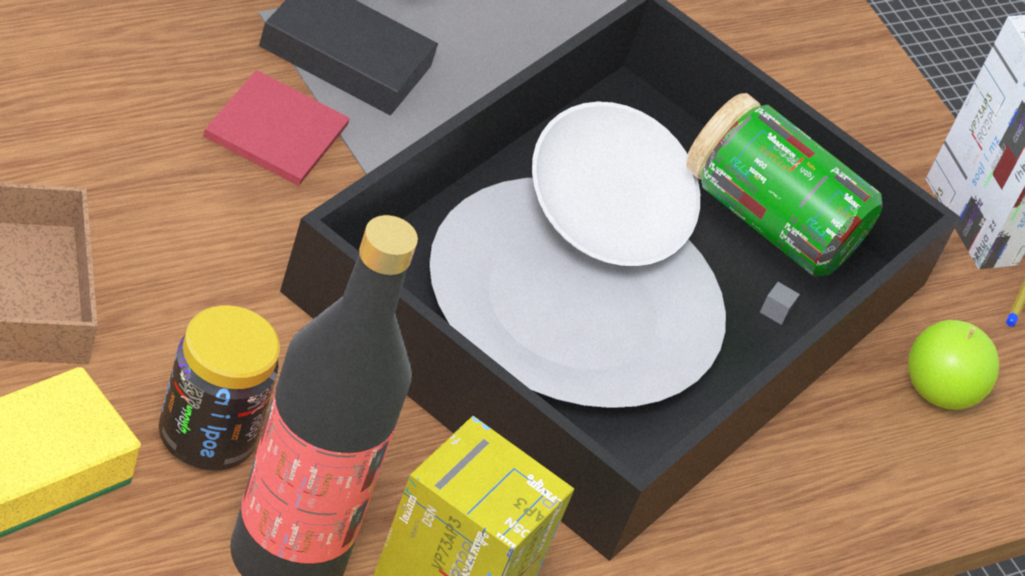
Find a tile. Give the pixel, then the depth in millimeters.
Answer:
(276, 127), 2082 millimeters

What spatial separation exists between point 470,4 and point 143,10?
0.261 m

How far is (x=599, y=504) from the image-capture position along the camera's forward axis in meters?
1.876

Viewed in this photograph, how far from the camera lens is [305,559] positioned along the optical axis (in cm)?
178.2

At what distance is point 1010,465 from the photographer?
205.3 centimetres

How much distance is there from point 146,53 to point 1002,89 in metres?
0.633

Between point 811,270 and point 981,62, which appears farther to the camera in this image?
point 981,62

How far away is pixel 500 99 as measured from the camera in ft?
6.774

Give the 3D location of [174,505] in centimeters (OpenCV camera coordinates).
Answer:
(-21.6, 13.9, 184.0)

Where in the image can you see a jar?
[784, 185]

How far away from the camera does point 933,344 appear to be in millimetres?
2042

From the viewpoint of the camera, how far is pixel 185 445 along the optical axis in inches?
72.68

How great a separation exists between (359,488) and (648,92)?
581 mm

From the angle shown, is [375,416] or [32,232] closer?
[375,416]

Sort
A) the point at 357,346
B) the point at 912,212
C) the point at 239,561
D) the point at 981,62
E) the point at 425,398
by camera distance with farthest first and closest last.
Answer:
the point at 981,62
the point at 912,212
the point at 425,398
the point at 239,561
the point at 357,346

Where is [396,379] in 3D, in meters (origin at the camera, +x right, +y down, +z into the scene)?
(-0.068, 0.054, 1.688)

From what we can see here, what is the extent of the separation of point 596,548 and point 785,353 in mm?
193

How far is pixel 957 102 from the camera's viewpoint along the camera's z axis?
12.268ft

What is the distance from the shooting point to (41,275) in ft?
6.359
